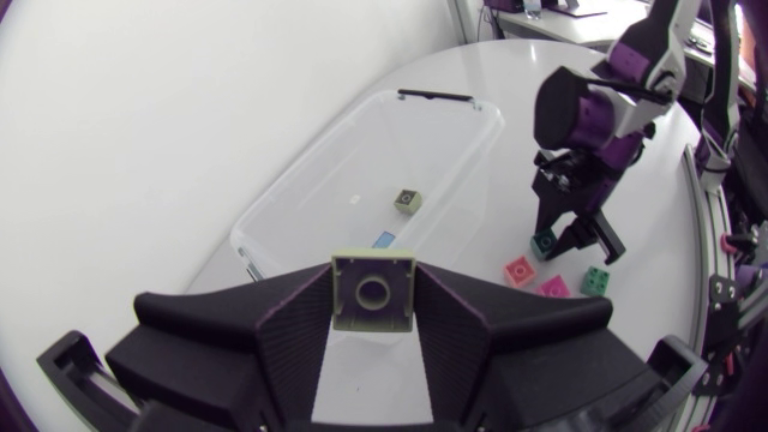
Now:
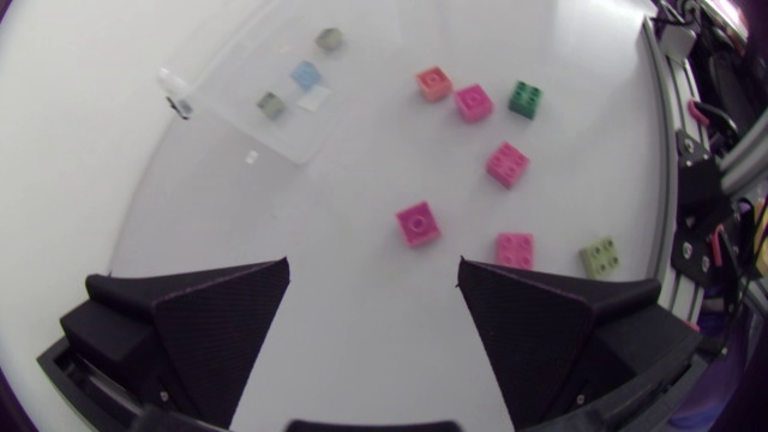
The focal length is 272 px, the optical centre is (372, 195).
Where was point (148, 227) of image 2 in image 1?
hidden
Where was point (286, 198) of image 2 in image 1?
[371, 375]
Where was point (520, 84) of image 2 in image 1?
[592, 270]
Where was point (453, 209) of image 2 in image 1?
hidden
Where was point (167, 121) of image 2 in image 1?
[216, 240]
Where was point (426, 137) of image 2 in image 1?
hidden
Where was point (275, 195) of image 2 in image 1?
[359, 370]
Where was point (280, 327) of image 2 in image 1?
out of view
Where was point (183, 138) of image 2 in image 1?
[236, 269]
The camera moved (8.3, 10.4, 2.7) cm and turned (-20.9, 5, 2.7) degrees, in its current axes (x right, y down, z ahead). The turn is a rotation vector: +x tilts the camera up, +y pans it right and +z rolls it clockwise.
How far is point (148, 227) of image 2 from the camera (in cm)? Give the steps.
Same point in image 1: hidden, so can't triangulate
Estimated depth ≈ 42.1 cm
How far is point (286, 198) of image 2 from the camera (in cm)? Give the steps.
Same point in image 1: (371, 375)
Lens distortion: too large to triangulate
Estimated depth ≈ 31.6 cm
